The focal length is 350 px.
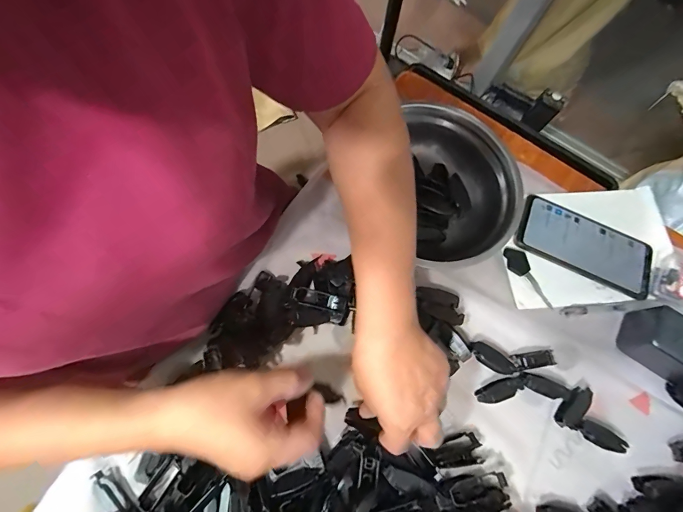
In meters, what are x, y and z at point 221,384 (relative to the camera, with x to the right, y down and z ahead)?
(-0.084, 0.090, 0.247)

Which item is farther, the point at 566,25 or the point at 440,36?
the point at 440,36

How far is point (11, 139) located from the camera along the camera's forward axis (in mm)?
146

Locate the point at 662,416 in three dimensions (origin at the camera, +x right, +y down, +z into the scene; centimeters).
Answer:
(35.0, 17.5, 38.3)

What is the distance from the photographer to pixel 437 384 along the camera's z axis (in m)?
0.283

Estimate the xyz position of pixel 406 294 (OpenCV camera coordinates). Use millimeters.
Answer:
(53, 31, 288)

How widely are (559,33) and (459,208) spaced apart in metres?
0.965

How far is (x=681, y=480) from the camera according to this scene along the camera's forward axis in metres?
0.361

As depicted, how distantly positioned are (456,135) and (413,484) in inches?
14.95

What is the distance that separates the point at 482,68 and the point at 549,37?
278 mm

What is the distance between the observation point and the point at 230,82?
21.2cm

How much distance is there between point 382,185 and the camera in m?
0.282

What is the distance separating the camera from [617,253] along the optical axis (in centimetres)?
43.3

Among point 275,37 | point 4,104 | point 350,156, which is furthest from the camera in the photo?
point 350,156

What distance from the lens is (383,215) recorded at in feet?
0.932

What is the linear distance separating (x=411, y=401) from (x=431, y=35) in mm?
1670

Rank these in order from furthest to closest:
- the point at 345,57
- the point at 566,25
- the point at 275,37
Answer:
the point at 566,25 > the point at 345,57 > the point at 275,37

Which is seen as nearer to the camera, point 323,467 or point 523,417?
point 323,467

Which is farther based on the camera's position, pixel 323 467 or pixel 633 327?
pixel 633 327

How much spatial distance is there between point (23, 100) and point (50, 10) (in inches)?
1.43

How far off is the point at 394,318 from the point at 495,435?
193mm

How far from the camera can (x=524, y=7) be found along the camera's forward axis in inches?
42.60

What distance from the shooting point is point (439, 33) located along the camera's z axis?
1.500 metres
